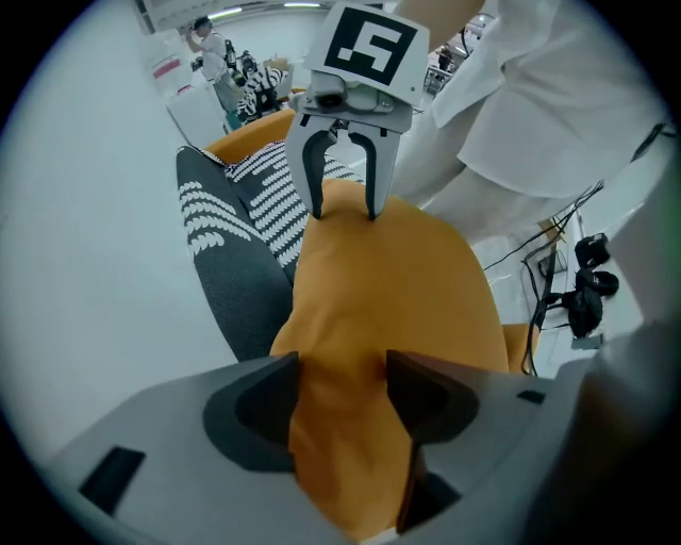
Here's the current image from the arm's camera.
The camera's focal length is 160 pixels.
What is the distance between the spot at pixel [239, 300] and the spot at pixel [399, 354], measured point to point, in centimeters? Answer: about 28.3 centimeters
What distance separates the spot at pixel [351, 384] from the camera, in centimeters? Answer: about 9.2 centimeters
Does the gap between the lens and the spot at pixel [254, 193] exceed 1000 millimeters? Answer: nope
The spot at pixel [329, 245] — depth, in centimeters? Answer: about 15.9 centimeters
